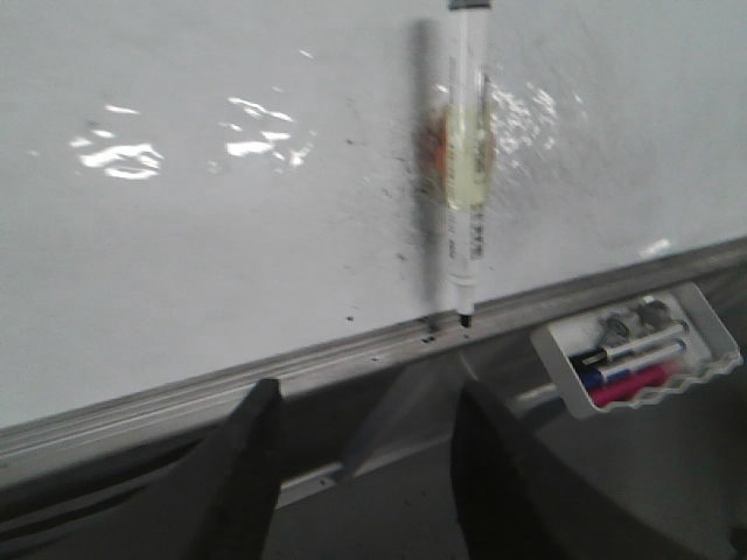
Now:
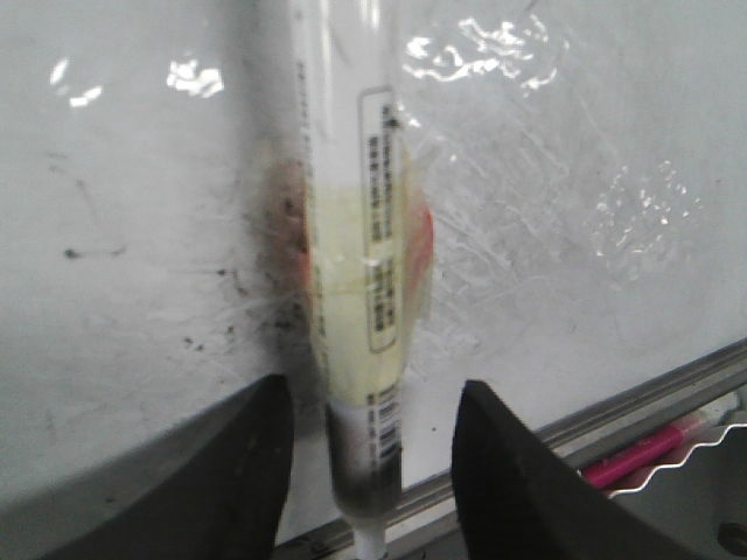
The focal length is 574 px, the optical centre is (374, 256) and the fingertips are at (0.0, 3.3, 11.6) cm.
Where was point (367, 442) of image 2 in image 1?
[469, 231]
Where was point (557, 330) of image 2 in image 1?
[558, 220]
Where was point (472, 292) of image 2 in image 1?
[511, 188]
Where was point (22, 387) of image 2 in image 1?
[325, 200]
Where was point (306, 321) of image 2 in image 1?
[434, 189]
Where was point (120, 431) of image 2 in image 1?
[355, 230]
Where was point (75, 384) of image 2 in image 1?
[342, 203]
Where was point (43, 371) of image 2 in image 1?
[332, 194]
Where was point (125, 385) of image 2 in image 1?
[360, 208]
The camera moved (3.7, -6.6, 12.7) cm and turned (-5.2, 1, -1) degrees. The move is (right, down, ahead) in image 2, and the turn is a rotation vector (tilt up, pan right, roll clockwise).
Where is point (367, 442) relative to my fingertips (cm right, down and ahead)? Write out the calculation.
In image 1: (469, 231)
Lens distortion: small
Corrected for the turn = (469, 231) rotated by (5.2, -1, 1) degrees = (460, 180)
Shift in y = 180 - 442 = -262 px
Pixels from centre = 180 - 256 = -76 px
Depth = (focal length · move down - pixels from centre · move ahead) / shift = (574 · (-6.6) - (-76) · 12.7) / (-262) = (-3788.4 - (-965.2)) / (-262) = -2823.2 / (-262) = 10.8 cm
Right of the camera = (x - centre x) · depth / focal length = (367 - 374) · 10.8 / 574 = -0.1 cm
Down from the camera = (y - centre y) · depth / focal length = (442 - 256) · 10.8 / 574 = 3.5 cm
Offset = (right, down, depth) - fingertips = (-0.1, 3.5, 10.8) - (0.0, 3.3, 11.6) = (-0.1, 0.2, -0.8) cm
If I closed now, would that point be between the fingertips? yes
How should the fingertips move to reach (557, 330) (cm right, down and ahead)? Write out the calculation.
In image 1: (558, 220)
Lens distortion: small
Corrected for the turn = (558, 220) rotated by (5.2, -1, 1) degrees = (550, 171)
Shift in y = 171 - 330 = -159 px
Pixels from centre = 171 - 256 = -85 px
Depth = (focal length · move down - pixels from centre · move ahead) / shift = (574 · (-6.6) - (-85) · 12.7) / (-159) = (-3788.4 - (-1079.5)) / (-159) = -2708.9 / (-159) = 17.0 cm
Right of the camera = (x - centre x) · depth / focal length = (557 - 374) · 17.0 / 574 = 5.4 cm
Down from the camera = (y - centre y) · depth / focal length = (330 - 256) · 17.0 / 574 = 2.2 cm
Offset = (right, down, depth) - fingertips = (5.4, 2.2, 17.0) - (0.0, 3.3, 11.6) = (5.4, -1.1, 5.4) cm
If I closed now, would that point be between the fingertips? no
